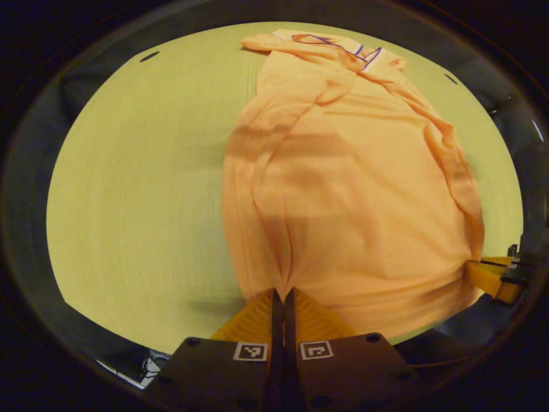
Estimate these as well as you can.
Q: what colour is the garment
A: Light orange / peach
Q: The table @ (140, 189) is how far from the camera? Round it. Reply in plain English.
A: The table @ (140, 189) lies at roughly 15 centimetres from the camera.
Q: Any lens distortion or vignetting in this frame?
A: Yes, fisheye distortion with dark edges
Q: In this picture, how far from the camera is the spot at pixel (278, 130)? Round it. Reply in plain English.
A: In this image, the depth of the spot at pixel (278, 130) is roughly 14 centimetres.
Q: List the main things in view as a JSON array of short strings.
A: ["shirt", "table", "gripper with two fingers", "second gripper at the right edge", "two square black-and-white markers"]
